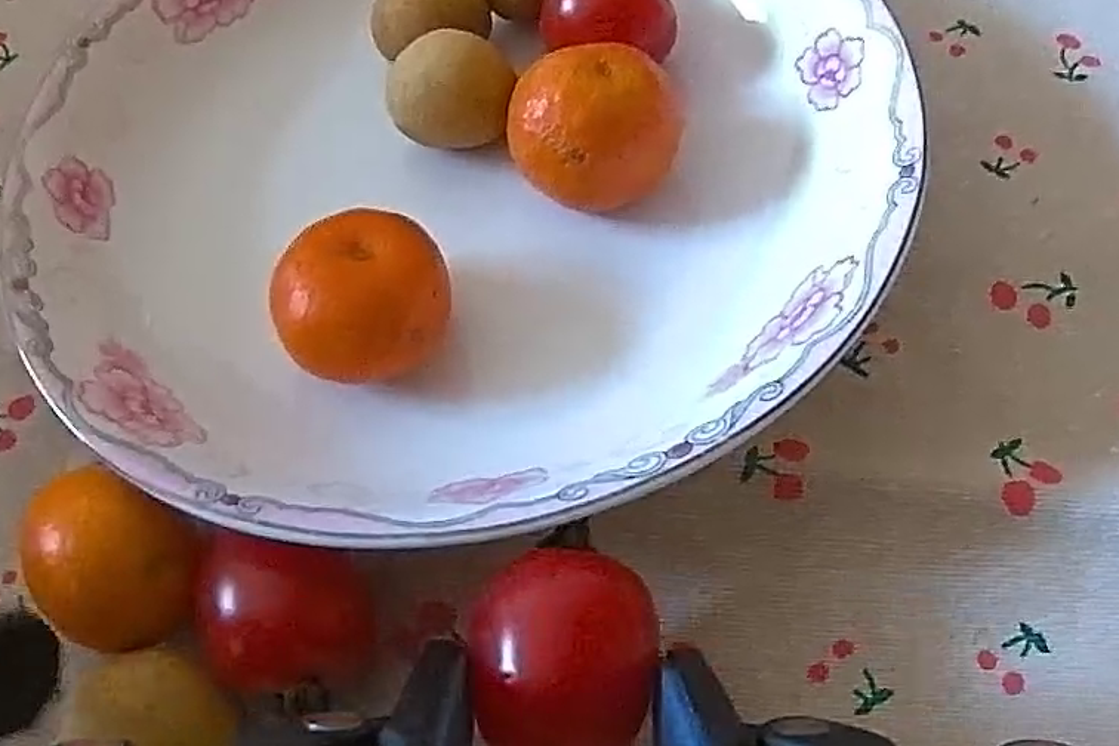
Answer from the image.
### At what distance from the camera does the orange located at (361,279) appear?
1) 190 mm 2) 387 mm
1

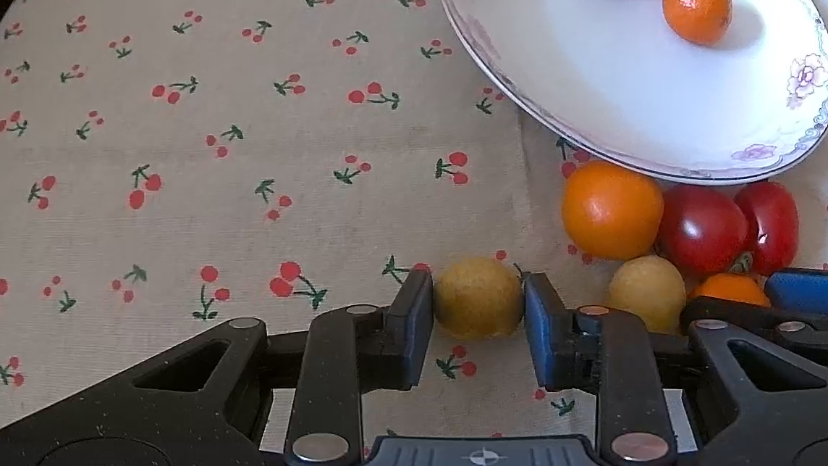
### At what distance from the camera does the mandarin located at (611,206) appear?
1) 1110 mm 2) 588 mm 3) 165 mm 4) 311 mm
3

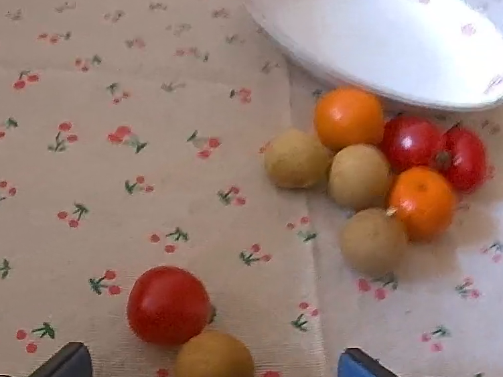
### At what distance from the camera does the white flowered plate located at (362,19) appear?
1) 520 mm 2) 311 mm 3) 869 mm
2

